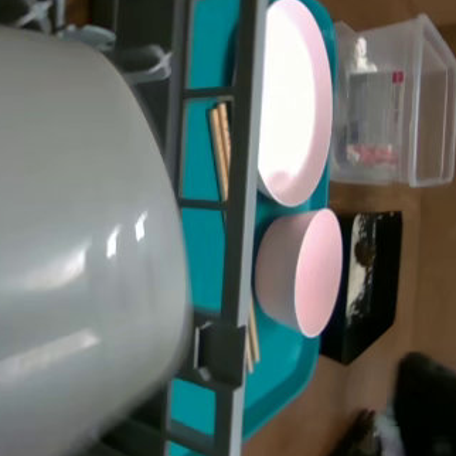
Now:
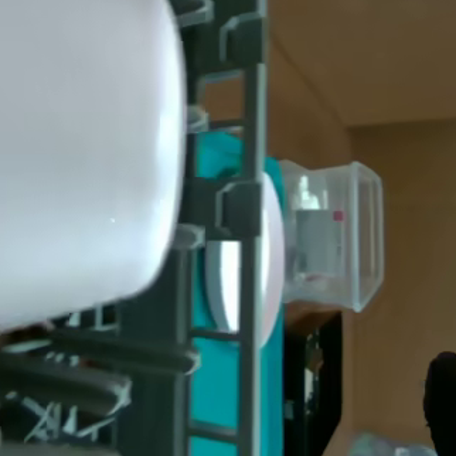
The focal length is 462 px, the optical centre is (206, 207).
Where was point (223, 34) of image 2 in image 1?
out of view
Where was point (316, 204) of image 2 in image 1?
[373, 69]
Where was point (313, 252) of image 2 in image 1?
[367, 122]
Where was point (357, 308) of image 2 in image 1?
[414, 184]
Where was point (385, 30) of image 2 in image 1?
out of view
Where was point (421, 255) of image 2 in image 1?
out of view
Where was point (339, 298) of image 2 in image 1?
[394, 172]
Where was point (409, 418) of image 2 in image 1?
out of view
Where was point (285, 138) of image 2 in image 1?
[344, 4]
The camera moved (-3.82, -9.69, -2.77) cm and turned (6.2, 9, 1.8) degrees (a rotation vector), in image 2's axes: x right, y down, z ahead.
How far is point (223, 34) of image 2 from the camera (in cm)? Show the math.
Match in image 1: out of view, so can't triangulate
Estimated depth ≈ 25.6 cm
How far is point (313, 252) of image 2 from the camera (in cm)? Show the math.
Match in image 1: (367, 122)
Lens distortion: small
With the camera's turn undone = (367, 122) rotated by (-6.2, -9, -1.8) degrees = (286, 172)
Disparity in y = 172 - 252 = -80 px
Pixels from centre = 172 - 207 = -35 px
Depth = (focal length × move down - pixels from centre × move ahead) / disparity = (462 × (-9.69) - (-35) × (-2.77)) / (-80) = (-4476.78 - 96.95) / (-80) = -4573.73 / (-80) = 57.2 cm
